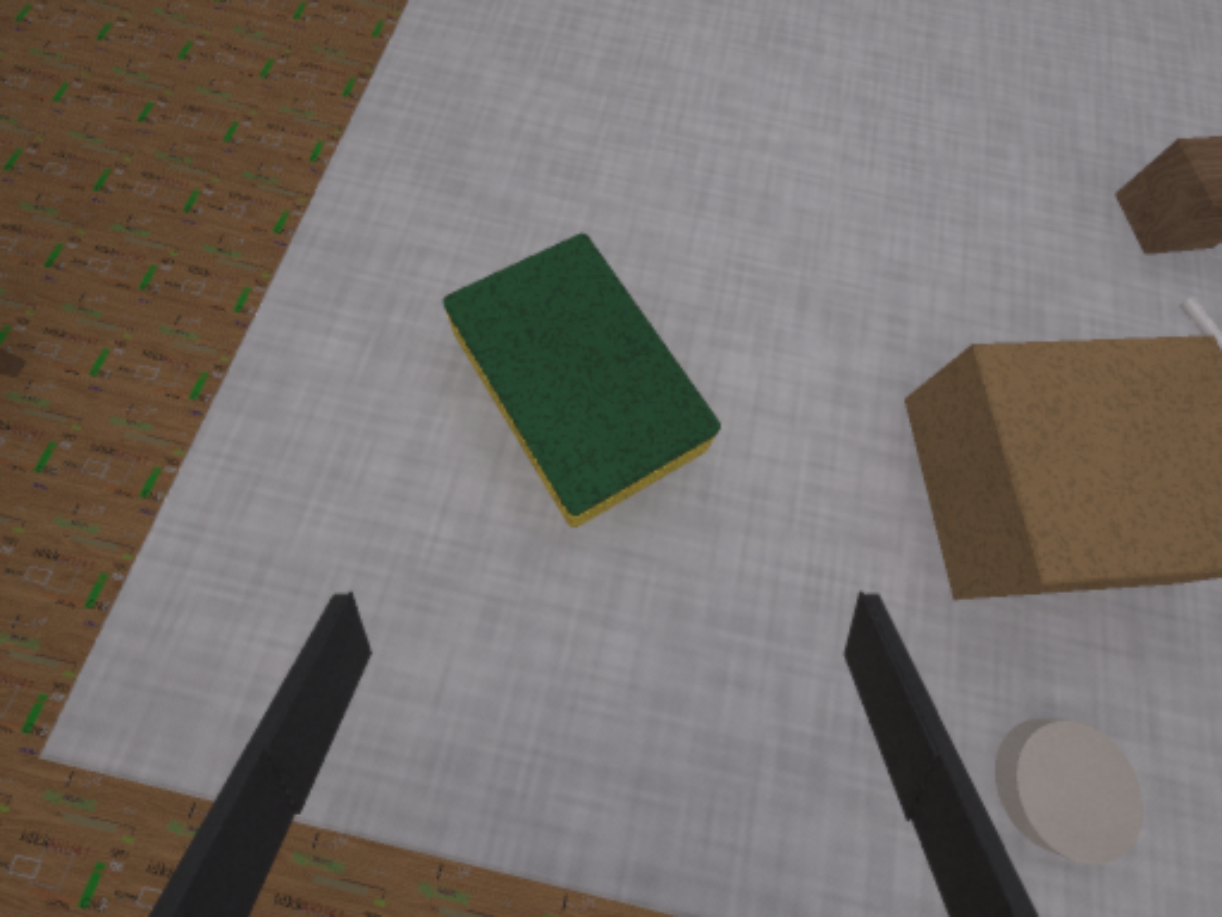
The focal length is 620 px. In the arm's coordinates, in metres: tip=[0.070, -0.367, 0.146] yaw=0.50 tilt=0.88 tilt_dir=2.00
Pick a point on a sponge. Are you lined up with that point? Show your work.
Sponge: at (581, 378)
Spot straight below the gripper: (590, 641)
Gap right in the image ≈ -0.006 m
Gap up in the image ≈ 0.089 m
Image right, in the arm's axes = (cos(yaw), sin(yaw)) = (cos(0.50), sin(0.50)) = (0.878, 0.479)
Image up, in the arm's axes = (-sin(yaw), cos(yaw)) = (-0.479, 0.878)
Move = gap right * image right + gap up * image up = -0.006 * (0.878, 0.479) + 0.089 * (-0.479, 0.878) = (-0.048, 0.075) m
New position = tip + move = (0.070, -0.367) + (-0.048, 0.075) = (0.022, -0.292) m
Distance to move = sqrt((-0.048)^2 + 0.075^2) = 0.089 m
Lined up (within 0.02 m)? 0.089 >= 0.02, so no
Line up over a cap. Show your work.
Cap: at (1070, 789)
Spot straight below the gripper: (590, 641)
Gap right in the image ≈ 0.155 m
Gap up in the image ≈ -0.045 m
Image right, in the arm's axes = (cos(yaw), sin(yaw)) = (cos(0.50), sin(0.50)) = (0.878, 0.479)
Image up, in the arm's axes = (-sin(yaw), cos(yaw)) = (-0.479, 0.878)
Move = gap right * image right + gap up * image up = 0.155 * (0.878, 0.479) + (-0.045) * (-0.479, 0.878) = (0.158, 0.035) m
New position = tip + move = (0.070, -0.367) + (0.158, 0.035) = (0.228, -0.332) m
Distance to move = sqrt(0.158^2 + 0.035^2) = 0.162 m
Lined up before moving (within 0.02 m)? 0.162 >= 0.02, so no
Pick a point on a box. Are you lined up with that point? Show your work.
Box: at (1075, 464)
Spot straight below the gripper: (590, 641)
Gap right in the image ≈ 0.152 m
Gap up in the image ≈ 0.054 m
Image right, in the arm's axes = (cos(yaw), sin(yaw)) = (cos(0.50), sin(0.50)) = (0.878, 0.479)
Image up, in the arm's axes = (-sin(yaw), cos(yaw)) = (-0.479, 0.878)
Move = gap right * image right + gap up * image up = 0.152 * (0.878, 0.479) + 0.054 * (-0.479, 0.878) = (0.108, 0.120) m
New position = tip + move = (0.070, -0.367) + (0.108, 0.120) = (0.178, -0.247) m
Distance to move = sqrt(0.108^2 + 0.120^2) = 0.161 m
Lined up (within 0.02 m)? 0.161 >= 0.02, so no
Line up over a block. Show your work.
Block: at (1177, 199)
Spot straight below the gripper: (590, 641)
Gap right in the image ≈ 0.251 m
Gap up in the image ≈ 0.186 m
Image right, in the arm's axes = (cos(yaw), sin(yaw)) = (cos(0.50), sin(0.50)) = (0.878, 0.479)
Image up, in the arm's axes = (-sin(yaw), cos(yaw)) = (-0.479, 0.878)
Move = gap right * image right + gap up * image up = 0.251 * (0.878, 0.479) + 0.186 * (-0.479, 0.878) = (0.131, 0.284) m
New position = tip + move = (0.070, -0.367) + (0.131, 0.284) = (0.201, -0.083) m
Distance to move = sqrt(0.131^2 + 0.284^2) = 0.313 m
Lined up before moving (within 0.02 m)? 0.313 >= 0.02, so no
